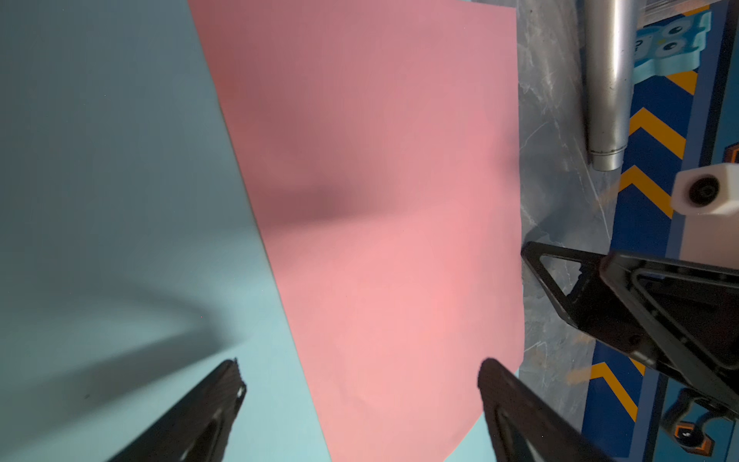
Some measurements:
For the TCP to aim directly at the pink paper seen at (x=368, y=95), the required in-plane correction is 0.3 cm right and 8.5 cm up.
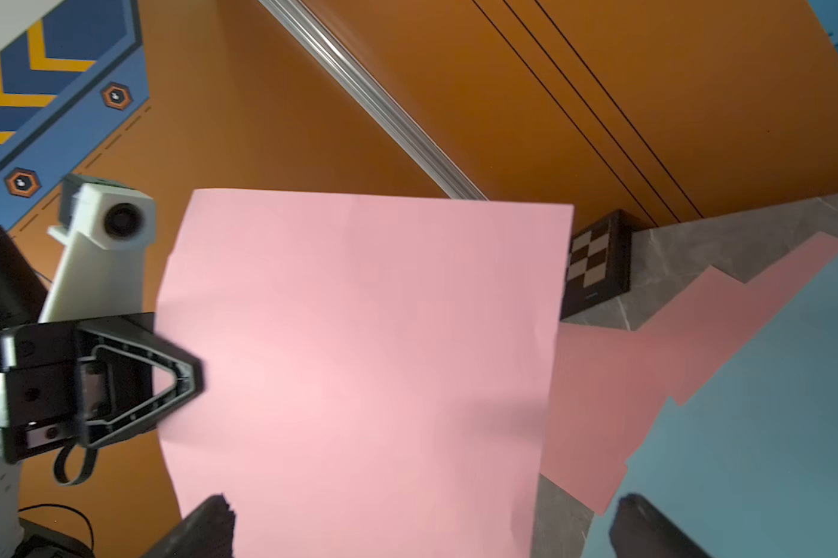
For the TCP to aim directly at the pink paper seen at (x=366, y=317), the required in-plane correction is 2.5 cm left and 0.2 cm up.
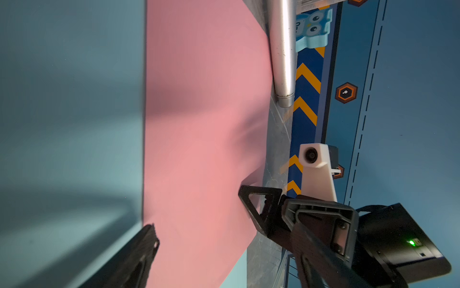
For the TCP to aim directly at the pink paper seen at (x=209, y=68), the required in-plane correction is 1.3 cm left and 7.8 cm up.
